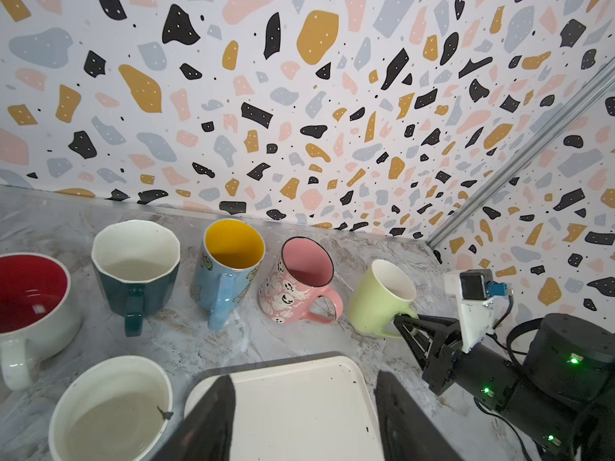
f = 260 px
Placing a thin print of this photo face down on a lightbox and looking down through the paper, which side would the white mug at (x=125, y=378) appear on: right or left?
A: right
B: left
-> A: right
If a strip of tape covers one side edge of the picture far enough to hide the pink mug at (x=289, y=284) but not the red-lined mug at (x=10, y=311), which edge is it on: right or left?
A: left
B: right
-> B: right
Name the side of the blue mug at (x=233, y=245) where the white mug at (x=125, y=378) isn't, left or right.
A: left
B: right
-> B: right
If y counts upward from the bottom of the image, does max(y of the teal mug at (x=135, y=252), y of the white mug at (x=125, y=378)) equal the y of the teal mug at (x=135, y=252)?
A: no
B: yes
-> B: yes
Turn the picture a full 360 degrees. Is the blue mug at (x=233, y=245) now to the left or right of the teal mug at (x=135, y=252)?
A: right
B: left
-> A: right
